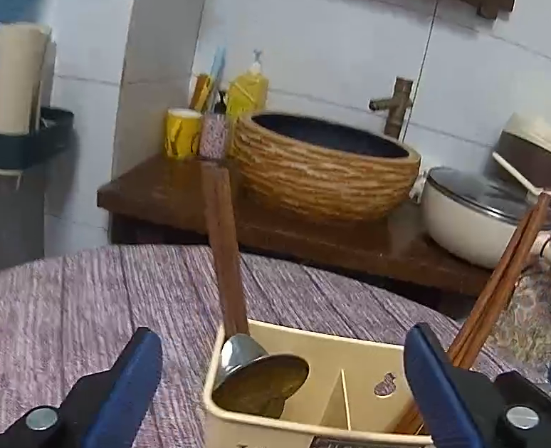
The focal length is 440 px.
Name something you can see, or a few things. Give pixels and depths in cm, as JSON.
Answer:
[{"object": "woven basin", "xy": [325, 167], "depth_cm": 71.8}, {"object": "metal spoon", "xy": [261, 373], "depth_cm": 18.2}, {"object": "cream lidded pan", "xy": [481, 211], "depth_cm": 68.6}, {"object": "dark wooden counter", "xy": [166, 194], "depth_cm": 78.8}, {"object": "purple-grey cloth", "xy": [112, 309], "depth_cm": 44.5}]

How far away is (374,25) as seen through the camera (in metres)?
1.009

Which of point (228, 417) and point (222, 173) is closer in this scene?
point (228, 417)

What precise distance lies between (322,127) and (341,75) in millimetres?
165

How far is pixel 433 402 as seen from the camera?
88 millimetres

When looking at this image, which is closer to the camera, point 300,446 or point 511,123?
point 300,446

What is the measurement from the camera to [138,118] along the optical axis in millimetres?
862

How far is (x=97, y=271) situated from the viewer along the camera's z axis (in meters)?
0.503

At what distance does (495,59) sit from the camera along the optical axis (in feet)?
3.257

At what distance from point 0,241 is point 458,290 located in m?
0.850

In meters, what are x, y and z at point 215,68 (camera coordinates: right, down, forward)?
(-0.153, -0.392, 1.050)

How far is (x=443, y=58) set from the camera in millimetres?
1014

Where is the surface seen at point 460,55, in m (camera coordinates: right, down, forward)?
(0.479, -0.436, 1.004)

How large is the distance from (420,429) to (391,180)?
0.576m

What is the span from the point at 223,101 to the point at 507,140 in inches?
27.41

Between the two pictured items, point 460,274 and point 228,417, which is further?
point 460,274

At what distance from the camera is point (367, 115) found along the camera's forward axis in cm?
109.5

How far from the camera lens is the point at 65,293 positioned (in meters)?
0.444
